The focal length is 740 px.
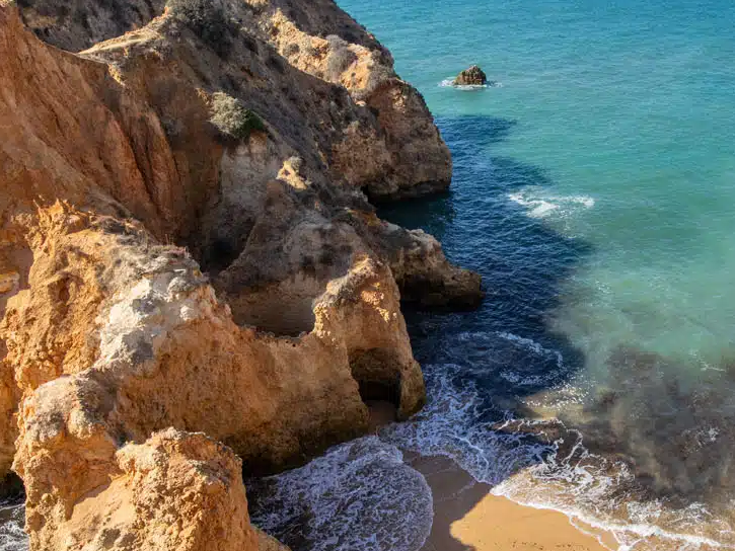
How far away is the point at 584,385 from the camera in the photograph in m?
19.5

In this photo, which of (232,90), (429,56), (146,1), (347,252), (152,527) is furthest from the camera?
(429,56)

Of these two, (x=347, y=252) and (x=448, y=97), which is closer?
(x=347, y=252)

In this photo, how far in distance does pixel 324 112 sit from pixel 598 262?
1236 cm

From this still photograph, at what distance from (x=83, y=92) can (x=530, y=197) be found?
20505 millimetres

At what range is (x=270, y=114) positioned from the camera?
23377 mm

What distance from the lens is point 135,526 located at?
1179 centimetres

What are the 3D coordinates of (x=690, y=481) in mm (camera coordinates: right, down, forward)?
(7360, 4697, 15914)

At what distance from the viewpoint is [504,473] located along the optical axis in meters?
16.7

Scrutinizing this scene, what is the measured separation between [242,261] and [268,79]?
8.55 metres

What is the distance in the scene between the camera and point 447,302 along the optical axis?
932 inches

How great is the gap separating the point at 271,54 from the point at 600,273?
14.2m

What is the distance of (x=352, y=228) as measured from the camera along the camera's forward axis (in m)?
19.8

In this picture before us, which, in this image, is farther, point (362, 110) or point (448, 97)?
point (448, 97)

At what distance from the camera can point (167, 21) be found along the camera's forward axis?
2219cm

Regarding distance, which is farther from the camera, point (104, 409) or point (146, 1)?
point (146, 1)

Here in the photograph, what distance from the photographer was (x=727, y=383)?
18793mm

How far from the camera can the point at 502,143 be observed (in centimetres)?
4049

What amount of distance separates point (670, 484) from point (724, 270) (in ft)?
37.3

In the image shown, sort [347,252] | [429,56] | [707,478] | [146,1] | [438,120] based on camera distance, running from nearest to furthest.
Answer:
[707,478], [347,252], [146,1], [438,120], [429,56]

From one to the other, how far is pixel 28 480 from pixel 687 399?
1492 centimetres

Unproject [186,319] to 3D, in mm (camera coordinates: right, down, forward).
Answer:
(-3399, 850, 14787)

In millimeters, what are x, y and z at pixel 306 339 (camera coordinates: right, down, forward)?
(-1299, 1460, 17056)
